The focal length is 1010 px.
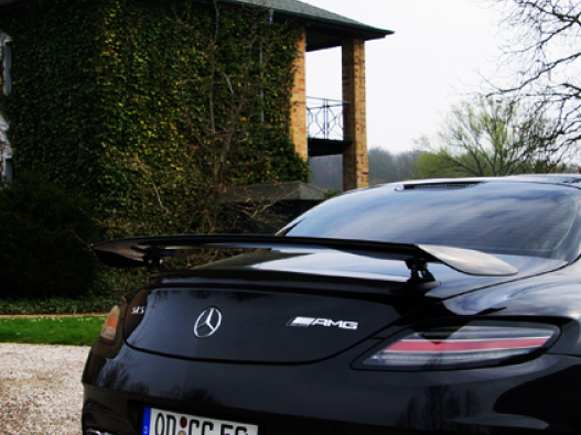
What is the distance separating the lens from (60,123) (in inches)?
847

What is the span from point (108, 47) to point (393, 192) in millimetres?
17509

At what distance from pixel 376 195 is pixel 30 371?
5003 millimetres

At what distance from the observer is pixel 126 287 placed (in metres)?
19.2

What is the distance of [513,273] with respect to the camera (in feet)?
9.96

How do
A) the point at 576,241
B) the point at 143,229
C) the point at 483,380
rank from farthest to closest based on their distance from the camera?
the point at 143,229, the point at 576,241, the point at 483,380

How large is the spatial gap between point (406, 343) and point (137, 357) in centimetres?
98

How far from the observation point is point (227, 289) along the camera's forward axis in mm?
3215

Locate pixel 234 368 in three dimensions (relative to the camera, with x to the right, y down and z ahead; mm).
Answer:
(-167, 444, 3012)

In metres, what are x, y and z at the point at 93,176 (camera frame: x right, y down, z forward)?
(-4.08, -0.85, 20.75)

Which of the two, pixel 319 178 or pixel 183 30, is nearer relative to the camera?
pixel 183 30

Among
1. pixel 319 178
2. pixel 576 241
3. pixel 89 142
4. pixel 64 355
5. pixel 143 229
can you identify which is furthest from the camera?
pixel 319 178

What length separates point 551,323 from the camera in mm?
2847

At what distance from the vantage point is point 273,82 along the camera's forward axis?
76.6ft

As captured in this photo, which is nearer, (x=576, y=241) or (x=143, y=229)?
(x=576, y=241)

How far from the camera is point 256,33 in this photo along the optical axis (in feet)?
74.8

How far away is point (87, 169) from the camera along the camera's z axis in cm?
2079

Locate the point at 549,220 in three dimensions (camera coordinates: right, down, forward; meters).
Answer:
(0.90, 0.01, 3.50)

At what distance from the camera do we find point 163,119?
857 inches

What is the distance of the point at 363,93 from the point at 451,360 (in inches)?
905

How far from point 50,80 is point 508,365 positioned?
20.2 metres

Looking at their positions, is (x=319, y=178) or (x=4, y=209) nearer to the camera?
(x=4, y=209)

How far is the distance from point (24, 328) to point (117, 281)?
7017 millimetres
